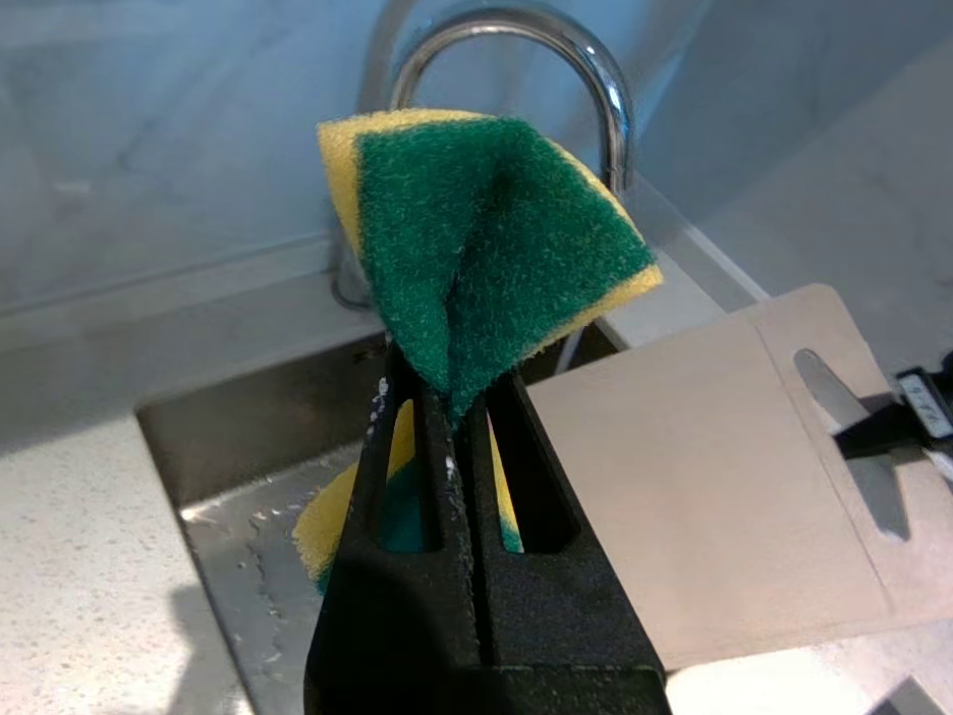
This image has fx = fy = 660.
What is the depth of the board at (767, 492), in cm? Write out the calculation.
True span ≈ 21.2 cm
Opposite edges: (688, 330), (839, 639)
Apparent span = √((839 - 688)² + (639 - 330)²) = 344 px
Distance = focal length × true span / apparent span = 660 × 21.2 / 344 = 40.7 cm
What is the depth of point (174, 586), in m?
0.468
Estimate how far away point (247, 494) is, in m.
0.740
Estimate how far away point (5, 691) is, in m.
0.415
